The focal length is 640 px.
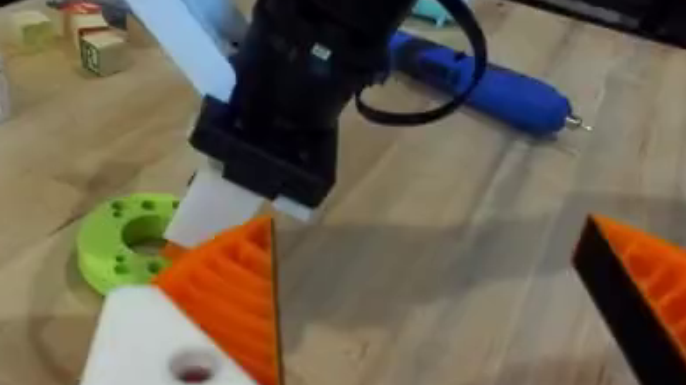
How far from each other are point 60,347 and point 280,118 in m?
0.176

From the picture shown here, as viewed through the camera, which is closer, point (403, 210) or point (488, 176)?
point (403, 210)

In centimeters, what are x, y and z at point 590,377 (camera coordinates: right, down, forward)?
(14.3, 10.8, 38.6)

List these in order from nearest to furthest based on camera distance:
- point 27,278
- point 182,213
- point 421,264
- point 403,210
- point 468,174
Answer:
1. point 182,213
2. point 27,278
3. point 421,264
4. point 403,210
5. point 468,174

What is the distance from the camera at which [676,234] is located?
1.719 feet

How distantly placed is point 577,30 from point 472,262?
54.7 cm

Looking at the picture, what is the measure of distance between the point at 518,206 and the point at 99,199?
1.043ft

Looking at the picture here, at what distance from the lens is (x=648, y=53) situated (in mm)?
852

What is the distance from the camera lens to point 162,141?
0.506 metres

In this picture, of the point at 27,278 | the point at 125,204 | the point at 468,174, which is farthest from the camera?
the point at 468,174

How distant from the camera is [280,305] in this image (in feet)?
1.266

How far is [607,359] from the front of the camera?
0.401 metres

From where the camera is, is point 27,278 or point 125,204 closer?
point 27,278

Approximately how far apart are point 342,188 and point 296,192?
0.731ft

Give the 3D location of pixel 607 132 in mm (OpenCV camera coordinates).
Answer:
(254, -57, 651)

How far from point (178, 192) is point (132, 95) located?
0.490ft

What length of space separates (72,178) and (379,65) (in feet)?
0.893

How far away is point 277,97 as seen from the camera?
277 millimetres

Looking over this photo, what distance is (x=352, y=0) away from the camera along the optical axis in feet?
0.828

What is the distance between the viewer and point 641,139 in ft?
2.129

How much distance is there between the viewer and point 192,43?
270mm

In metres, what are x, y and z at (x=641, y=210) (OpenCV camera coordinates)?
(0.240, 0.015, 0.547)

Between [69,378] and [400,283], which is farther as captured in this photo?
[400,283]
